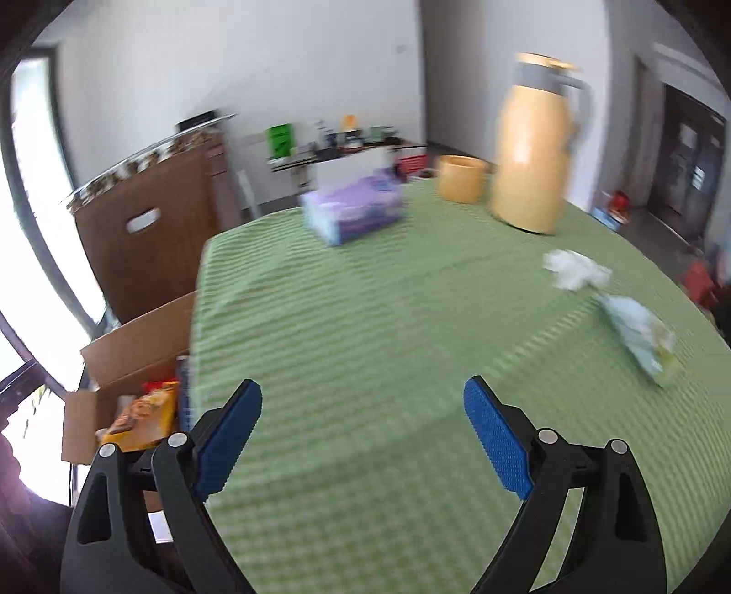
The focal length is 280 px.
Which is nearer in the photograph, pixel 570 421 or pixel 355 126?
pixel 570 421

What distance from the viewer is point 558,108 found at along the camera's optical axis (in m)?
0.267

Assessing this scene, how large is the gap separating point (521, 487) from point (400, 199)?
0.423 m

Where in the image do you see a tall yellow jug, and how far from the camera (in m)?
[535, 151], 0.329 m

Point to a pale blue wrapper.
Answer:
(640, 334)

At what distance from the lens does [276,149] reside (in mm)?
1936

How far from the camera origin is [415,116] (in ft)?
7.341

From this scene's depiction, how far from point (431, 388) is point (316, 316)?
0.468 ft

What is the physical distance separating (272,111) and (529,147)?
2162mm

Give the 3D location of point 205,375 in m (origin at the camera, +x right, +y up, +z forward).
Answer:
(-0.162, -0.075, 0.250)

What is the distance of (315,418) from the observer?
0.708 ft

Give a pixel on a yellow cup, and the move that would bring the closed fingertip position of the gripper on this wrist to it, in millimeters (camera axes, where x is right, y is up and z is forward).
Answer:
[462, 178], offset (186, 270, 345)

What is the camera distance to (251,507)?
0.158 m

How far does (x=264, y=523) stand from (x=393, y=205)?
1.415 feet

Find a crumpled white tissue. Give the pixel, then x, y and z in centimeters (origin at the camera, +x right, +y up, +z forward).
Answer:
(576,272), at (28.5, 4.0, 29.6)

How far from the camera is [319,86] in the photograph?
5.812ft

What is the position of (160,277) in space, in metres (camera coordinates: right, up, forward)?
(-0.484, 0.060, 0.543)

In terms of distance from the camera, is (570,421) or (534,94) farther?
(534,94)

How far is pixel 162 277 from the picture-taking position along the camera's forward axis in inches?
21.49

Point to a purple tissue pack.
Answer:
(354, 210)

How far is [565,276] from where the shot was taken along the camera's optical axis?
0.305 metres

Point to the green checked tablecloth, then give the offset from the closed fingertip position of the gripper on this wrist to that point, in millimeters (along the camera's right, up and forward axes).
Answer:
(389,320), offset (25, 18, 160)

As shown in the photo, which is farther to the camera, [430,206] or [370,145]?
[370,145]
